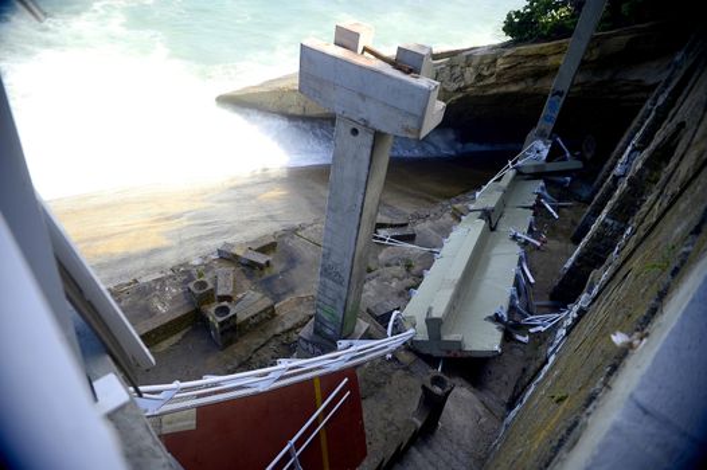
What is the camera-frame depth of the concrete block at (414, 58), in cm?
326.8
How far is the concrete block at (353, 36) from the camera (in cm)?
347.9
